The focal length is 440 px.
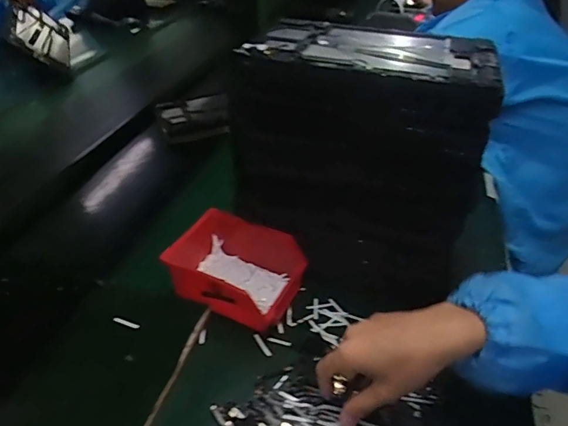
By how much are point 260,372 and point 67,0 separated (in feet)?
7.393

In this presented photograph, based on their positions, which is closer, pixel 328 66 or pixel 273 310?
pixel 328 66

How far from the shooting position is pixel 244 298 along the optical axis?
18.70 inches

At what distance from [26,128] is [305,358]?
1.251 metres

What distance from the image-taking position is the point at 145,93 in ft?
6.897

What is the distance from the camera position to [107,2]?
68.32 inches

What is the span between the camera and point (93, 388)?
0.445 metres

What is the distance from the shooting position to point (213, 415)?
428 mm

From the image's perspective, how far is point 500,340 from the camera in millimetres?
343

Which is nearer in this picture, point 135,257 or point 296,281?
point 296,281

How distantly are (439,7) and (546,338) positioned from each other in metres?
1.069

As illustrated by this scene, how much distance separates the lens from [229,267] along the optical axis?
0.580 meters

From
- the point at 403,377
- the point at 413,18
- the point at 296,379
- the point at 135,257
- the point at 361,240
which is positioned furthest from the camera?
the point at 413,18

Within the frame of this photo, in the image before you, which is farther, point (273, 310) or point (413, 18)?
point (413, 18)

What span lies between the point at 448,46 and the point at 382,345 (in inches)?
12.06

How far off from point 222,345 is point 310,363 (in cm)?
10.2

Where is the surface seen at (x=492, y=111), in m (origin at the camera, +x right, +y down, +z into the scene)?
(0.178, -0.087, 0.381)

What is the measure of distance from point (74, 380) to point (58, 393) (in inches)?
0.71

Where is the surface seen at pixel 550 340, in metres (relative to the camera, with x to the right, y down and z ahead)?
(0.204, 0.098, 0.341)

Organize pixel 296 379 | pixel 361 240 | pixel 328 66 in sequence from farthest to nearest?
pixel 361 240, pixel 296 379, pixel 328 66

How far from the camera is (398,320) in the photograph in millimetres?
382

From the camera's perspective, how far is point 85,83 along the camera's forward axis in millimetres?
2003

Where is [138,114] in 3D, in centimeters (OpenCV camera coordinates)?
(-32.1, -21.8, 98.4)
